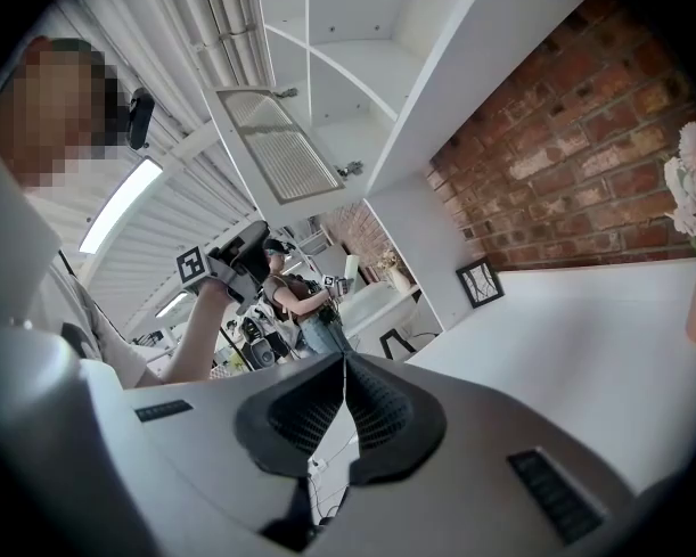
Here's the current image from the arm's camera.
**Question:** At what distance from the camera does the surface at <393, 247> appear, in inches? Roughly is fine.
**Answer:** 48 inches

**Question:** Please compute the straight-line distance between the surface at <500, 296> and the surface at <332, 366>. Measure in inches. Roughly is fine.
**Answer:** 25 inches

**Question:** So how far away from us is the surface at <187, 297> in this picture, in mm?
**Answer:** 3149 millimeters

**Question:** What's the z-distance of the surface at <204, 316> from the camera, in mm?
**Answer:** 263 millimeters

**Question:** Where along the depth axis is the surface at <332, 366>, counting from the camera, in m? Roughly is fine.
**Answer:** 0.10 meters

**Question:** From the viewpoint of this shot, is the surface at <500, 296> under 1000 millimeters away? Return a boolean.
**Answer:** True

